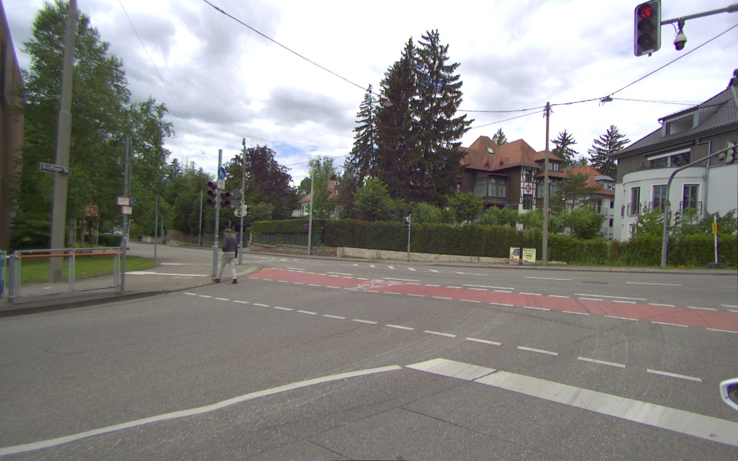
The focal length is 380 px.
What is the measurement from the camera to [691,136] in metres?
31.1

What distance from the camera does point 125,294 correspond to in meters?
8.90

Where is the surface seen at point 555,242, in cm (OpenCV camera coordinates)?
(1222, 61, 2514)

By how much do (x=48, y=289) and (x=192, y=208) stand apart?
57806mm

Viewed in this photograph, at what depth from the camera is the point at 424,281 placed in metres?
11.7

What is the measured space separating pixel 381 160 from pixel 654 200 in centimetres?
2574

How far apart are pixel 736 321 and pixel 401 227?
2393 centimetres

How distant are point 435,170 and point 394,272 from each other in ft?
98.1

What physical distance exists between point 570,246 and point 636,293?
1615 cm

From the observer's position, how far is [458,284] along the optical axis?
35.9ft

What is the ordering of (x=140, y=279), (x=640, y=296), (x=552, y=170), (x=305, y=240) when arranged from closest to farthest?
(x=640, y=296), (x=140, y=279), (x=305, y=240), (x=552, y=170)

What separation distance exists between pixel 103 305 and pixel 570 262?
24359 mm

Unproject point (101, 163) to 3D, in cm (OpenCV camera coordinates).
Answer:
(-1260, -313, 1763)

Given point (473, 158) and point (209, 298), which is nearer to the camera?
point (209, 298)

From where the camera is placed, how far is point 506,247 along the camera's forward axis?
26.4m

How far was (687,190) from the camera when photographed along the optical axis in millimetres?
30428

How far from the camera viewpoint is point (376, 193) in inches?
1325

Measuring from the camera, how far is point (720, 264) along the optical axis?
2175cm

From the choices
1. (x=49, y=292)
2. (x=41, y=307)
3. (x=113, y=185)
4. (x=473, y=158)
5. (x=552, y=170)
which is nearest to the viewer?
(x=41, y=307)

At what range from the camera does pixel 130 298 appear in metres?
8.64

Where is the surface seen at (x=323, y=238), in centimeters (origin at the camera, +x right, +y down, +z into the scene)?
(-441, 48, 3472)

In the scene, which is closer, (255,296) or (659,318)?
(659,318)

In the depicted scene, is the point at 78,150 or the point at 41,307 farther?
the point at 78,150
